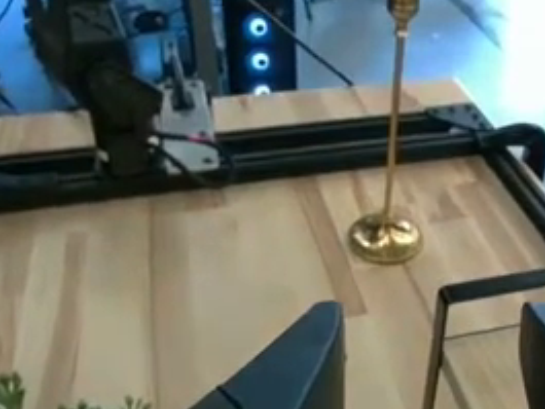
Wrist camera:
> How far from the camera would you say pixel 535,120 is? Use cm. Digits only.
237.0
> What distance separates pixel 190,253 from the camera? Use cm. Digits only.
60.0
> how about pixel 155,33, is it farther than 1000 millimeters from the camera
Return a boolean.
true
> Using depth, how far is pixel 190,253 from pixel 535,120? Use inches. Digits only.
82.3
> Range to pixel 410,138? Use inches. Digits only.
27.8
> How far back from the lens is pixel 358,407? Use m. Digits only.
0.455
